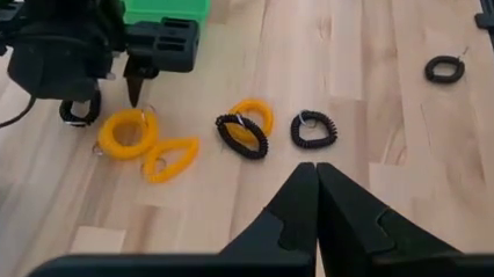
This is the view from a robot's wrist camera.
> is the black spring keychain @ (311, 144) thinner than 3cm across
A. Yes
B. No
B.
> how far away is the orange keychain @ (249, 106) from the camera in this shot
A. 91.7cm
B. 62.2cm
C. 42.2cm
C.
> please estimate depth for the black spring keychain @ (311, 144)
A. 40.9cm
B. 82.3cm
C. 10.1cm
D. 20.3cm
A.
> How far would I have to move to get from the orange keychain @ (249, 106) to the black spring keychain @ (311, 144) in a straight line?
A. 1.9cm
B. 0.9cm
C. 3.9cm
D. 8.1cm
D.
